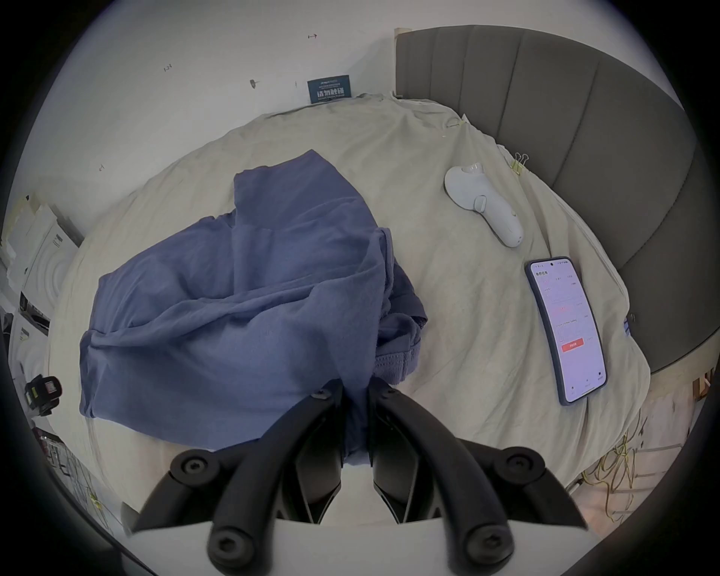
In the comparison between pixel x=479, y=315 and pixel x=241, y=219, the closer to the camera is pixel x=479, y=315.
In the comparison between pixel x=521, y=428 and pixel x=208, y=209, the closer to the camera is pixel x=521, y=428.
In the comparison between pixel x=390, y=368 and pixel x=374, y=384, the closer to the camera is pixel x=374, y=384.
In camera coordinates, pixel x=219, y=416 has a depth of 0.149 meters.
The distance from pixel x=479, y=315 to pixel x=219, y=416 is 0.264 meters.
